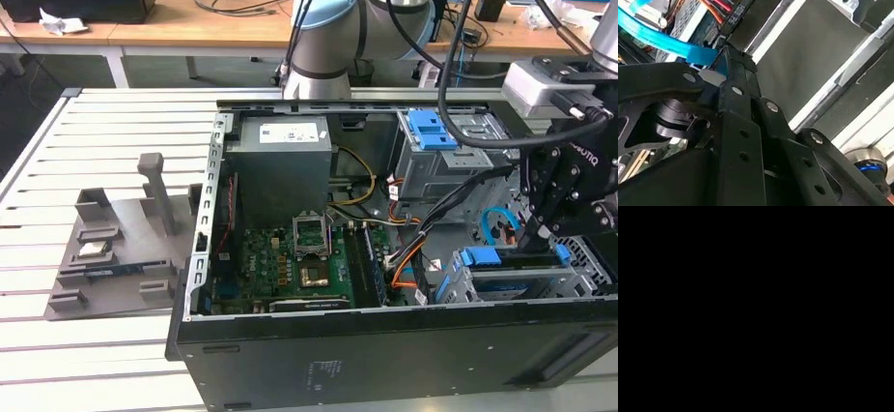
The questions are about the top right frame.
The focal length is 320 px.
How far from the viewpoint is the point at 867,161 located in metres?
0.459

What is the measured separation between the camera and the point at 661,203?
6.6 cm

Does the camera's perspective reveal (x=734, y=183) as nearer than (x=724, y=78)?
Yes

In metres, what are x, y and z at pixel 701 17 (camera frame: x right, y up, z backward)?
(-0.029, 0.047, -0.169)

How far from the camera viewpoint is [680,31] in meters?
0.184

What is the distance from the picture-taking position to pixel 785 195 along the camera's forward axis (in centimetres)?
9.0

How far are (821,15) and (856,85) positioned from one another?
0.095 meters

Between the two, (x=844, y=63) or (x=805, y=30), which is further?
(x=805, y=30)

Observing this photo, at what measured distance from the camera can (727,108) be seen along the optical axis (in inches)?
4.06

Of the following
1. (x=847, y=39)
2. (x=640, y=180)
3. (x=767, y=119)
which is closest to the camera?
(x=640, y=180)

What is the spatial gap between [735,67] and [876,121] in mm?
349

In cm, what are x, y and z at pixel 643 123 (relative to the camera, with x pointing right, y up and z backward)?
(-3.7, -0.7, -10.3)

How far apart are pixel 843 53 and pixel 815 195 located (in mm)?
120

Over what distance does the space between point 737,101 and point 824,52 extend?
0.123 m

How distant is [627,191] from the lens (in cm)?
6.4

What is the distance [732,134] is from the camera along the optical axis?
0.291ft

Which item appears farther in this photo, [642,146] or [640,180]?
[642,146]

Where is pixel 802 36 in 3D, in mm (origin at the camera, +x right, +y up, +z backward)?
(38, 55, -266)

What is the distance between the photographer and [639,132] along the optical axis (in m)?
0.102

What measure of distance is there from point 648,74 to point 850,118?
12.8 centimetres

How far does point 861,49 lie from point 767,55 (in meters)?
0.150

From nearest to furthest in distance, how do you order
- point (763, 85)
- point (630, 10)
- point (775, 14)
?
point (775, 14)
point (630, 10)
point (763, 85)

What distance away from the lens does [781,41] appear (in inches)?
11.68
